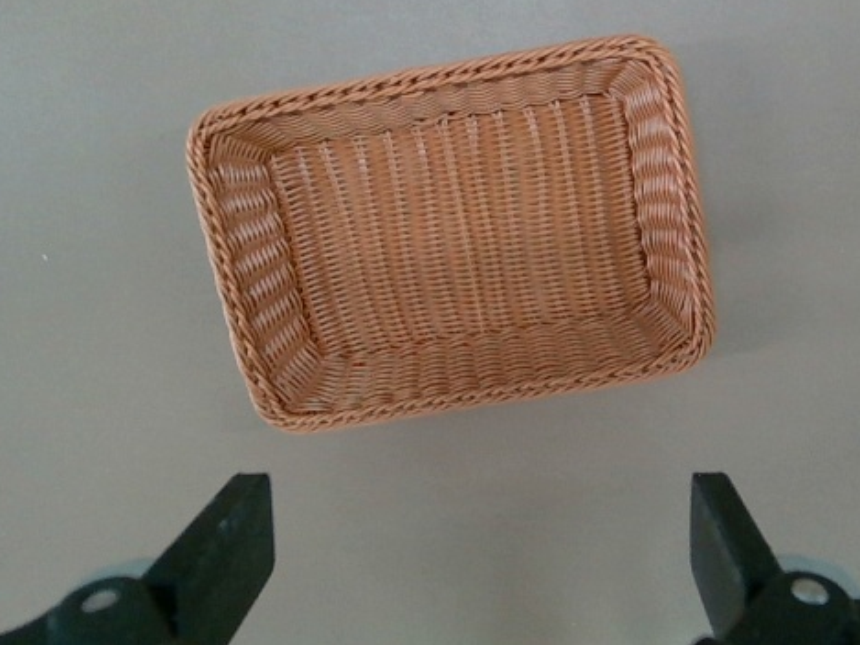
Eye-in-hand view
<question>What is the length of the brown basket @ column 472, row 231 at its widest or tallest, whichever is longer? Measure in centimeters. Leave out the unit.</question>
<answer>34.0</answer>
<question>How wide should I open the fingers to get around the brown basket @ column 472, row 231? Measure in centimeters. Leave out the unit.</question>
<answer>24.2</answer>
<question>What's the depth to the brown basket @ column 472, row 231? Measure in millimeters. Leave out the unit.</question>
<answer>554</answer>
